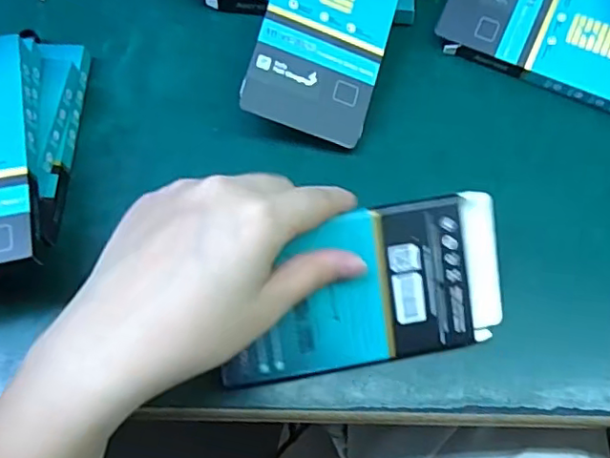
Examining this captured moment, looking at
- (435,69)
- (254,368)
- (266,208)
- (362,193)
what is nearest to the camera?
(266,208)

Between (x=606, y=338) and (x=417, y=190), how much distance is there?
5.41 inches

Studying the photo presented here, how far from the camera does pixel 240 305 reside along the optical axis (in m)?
0.238

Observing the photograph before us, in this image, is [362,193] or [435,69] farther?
[435,69]

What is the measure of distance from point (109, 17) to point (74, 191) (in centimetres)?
13.6

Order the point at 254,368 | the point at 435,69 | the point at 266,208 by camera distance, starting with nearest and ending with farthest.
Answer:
the point at 266,208 < the point at 254,368 < the point at 435,69

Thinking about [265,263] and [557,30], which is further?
[557,30]

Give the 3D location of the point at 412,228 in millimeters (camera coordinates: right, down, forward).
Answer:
(56, 0, 293)

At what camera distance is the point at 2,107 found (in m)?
0.303

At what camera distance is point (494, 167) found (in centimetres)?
36.0

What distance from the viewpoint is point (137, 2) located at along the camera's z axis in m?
0.413

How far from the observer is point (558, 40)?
373 mm

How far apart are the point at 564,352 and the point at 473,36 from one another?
21.3 cm

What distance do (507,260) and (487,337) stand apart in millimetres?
52

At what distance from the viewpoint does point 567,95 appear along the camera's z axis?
37.6cm

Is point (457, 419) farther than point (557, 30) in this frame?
No

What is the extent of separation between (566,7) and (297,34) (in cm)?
18.4

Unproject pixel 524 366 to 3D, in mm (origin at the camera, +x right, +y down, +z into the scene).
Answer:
(120, 76, 306)

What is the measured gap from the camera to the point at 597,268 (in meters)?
0.334

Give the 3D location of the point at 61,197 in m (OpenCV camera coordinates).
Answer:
(-0.141, -0.019, 0.342)

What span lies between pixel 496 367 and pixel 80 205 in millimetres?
257

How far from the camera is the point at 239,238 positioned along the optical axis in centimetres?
23.2

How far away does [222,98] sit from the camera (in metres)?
0.381
